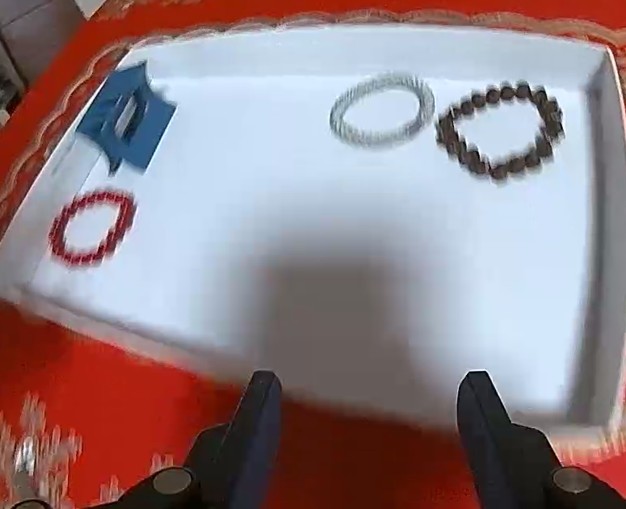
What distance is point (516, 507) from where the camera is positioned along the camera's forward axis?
0.070m

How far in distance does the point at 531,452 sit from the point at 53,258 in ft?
0.994

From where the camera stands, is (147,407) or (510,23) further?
(510,23)

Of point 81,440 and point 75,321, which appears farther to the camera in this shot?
point 75,321

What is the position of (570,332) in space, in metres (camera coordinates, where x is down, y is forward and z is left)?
(0.033, 0.186, -0.107)

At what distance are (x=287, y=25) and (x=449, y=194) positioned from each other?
21.6cm

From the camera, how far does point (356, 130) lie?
27.6 centimetres

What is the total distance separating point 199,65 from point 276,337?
0.222m

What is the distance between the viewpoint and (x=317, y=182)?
0.263 metres

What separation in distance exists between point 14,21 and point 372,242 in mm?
1034

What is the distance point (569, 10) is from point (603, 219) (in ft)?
0.626

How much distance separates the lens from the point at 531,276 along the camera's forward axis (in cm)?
20.3

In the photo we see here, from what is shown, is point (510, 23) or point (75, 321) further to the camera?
point (510, 23)

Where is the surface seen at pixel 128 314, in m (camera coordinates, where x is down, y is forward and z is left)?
(0.032, 0.255, 0.100)

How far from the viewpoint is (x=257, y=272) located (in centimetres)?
24.5

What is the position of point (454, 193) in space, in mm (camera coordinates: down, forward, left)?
(-30, 236, -69)

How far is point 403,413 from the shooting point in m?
0.191

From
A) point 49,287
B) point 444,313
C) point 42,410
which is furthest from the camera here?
point 49,287

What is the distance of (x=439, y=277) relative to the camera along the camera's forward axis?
0.216 meters

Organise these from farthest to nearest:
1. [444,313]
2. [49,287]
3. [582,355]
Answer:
1. [49,287]
2. [444,313]
3. [582,355]

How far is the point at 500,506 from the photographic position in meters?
0.076

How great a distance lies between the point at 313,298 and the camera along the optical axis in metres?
0.229
